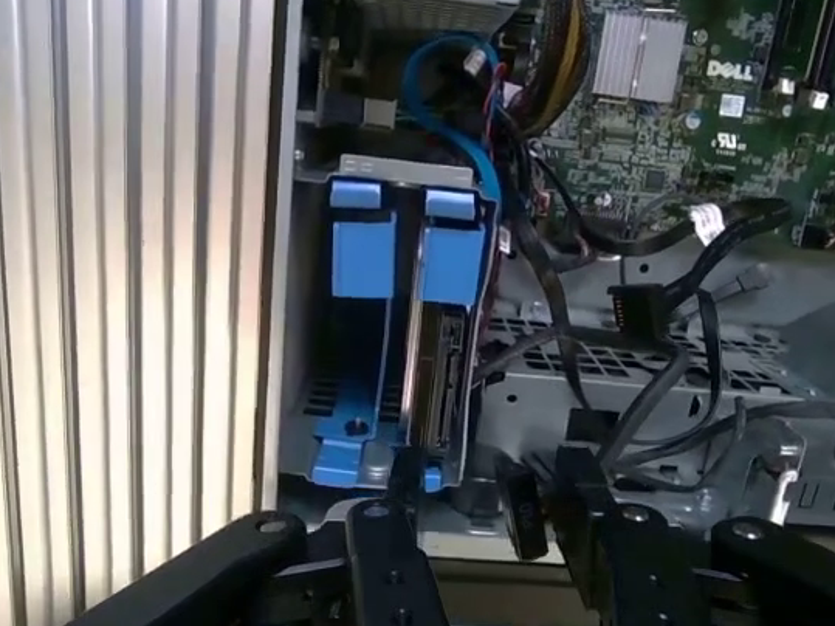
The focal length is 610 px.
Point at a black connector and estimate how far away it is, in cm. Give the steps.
Location: (640, 302)
Edge pixels: (637, 285), (642, 338)
Size in the image = √((642 - 637)² + (338 - 285)²) = 53 px
Physical size ≈ 1.4 cm
Distance from the camera = focal length · physical size / size in the image = 610 · 1.4 / 53 = 16.1 cm
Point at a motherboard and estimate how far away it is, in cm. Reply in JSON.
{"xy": [739, 112], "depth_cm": 33.5}
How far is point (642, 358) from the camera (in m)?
0.324
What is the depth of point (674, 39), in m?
0.316
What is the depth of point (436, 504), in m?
0.237
